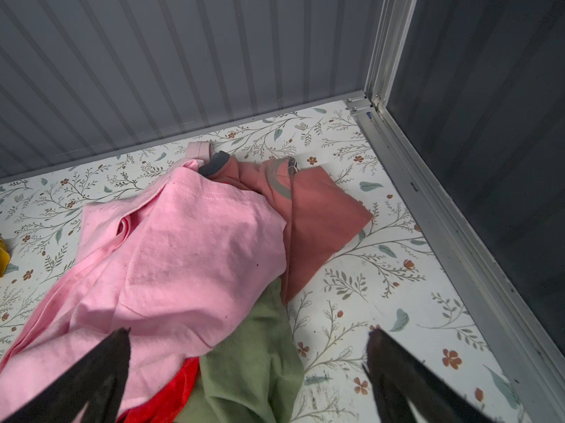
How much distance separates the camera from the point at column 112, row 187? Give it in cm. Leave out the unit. 42.4
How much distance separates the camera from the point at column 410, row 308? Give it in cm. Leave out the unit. 29.4
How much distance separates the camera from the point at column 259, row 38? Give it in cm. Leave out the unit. 41.1
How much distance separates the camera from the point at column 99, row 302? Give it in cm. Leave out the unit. 18.8
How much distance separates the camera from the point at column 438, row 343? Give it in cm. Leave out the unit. 27.5
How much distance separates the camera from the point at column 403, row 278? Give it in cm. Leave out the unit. 31.1
